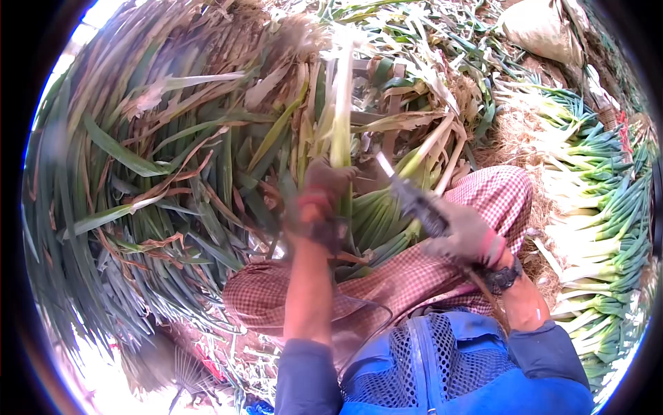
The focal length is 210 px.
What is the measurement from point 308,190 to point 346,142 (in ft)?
0.47

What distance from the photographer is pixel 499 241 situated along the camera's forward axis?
9.81 inches

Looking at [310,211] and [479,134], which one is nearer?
[310,211]

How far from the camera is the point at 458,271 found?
0.33m

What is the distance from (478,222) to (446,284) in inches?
5.36

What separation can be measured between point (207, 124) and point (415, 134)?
0.57 meters

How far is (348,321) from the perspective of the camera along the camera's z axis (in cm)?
36.6

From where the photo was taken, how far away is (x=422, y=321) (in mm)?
222

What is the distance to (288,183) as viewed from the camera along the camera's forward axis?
508mm

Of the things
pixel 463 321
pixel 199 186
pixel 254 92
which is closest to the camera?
pixel 463 321

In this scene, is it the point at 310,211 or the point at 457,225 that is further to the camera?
the point at 310,211

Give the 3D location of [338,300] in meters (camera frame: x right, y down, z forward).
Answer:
(-0.013, 0.171, 0.380)

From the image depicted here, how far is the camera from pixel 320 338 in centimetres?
27.4

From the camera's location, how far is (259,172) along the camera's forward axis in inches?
19.60

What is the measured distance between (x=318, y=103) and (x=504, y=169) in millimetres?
473

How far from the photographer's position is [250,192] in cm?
51.2

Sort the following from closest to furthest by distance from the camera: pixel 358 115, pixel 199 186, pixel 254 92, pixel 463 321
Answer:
1. pixel 463 321
2. pixel 199 186
3. pixel 254 92
4. pixel 358 115

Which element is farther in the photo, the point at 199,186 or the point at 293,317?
the point at 199,186

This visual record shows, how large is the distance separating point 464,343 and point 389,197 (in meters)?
0.36

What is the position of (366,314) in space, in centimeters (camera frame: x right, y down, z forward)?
(3.9, 19.8, 36.8)

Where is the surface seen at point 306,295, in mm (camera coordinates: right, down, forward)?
(-58, 125, 290)

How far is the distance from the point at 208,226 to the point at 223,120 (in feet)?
0.80

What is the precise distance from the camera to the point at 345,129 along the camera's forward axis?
0.42 metres
